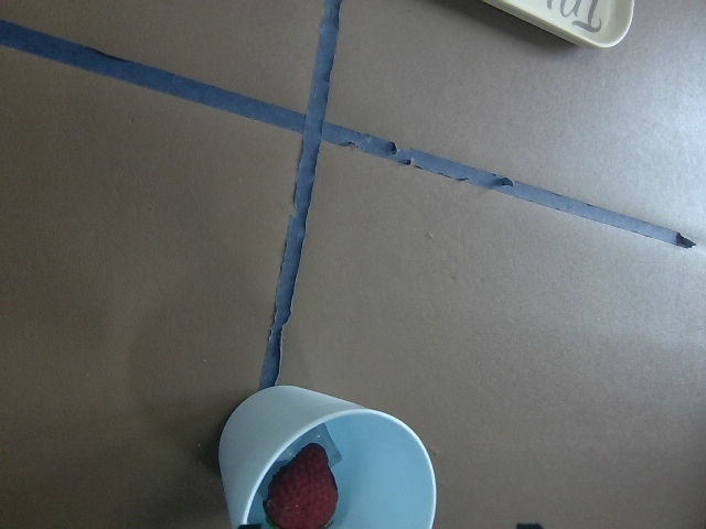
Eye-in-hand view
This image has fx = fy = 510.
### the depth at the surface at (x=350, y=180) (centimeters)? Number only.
27

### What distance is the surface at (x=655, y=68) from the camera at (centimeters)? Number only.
37

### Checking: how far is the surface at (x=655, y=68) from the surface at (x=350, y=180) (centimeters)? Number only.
27

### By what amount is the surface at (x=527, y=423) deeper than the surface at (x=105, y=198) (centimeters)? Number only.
11

